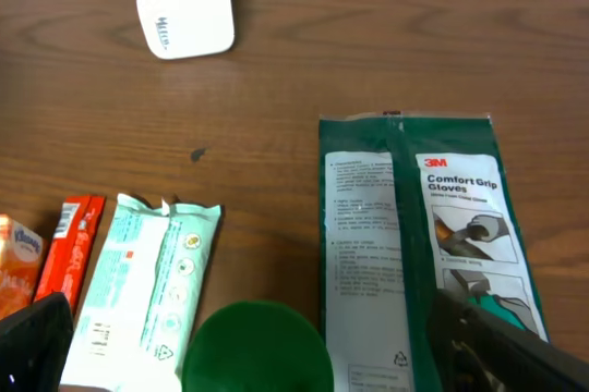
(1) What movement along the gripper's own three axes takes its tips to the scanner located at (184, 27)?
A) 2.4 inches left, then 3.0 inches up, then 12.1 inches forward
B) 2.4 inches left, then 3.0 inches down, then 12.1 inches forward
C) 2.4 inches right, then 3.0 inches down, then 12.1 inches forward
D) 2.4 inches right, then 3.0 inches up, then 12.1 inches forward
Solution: A
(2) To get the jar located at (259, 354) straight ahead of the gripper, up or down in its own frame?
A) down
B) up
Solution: A
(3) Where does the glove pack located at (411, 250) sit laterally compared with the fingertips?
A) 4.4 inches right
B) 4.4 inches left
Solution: A
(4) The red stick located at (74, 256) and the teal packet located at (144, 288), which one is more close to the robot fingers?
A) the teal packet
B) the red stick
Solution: A
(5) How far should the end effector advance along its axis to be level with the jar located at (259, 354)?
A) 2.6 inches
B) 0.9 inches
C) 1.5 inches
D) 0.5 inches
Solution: C
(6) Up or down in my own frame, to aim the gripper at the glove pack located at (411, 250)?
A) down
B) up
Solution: A
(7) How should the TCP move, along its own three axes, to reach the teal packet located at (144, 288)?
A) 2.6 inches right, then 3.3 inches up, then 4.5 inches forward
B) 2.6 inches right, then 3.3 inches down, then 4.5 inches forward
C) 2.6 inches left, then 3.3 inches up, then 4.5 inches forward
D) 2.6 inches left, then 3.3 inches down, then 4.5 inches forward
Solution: D
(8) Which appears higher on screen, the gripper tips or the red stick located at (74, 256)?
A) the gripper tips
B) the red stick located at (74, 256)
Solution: B
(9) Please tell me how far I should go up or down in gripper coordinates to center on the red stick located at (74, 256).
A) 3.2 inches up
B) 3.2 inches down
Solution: B
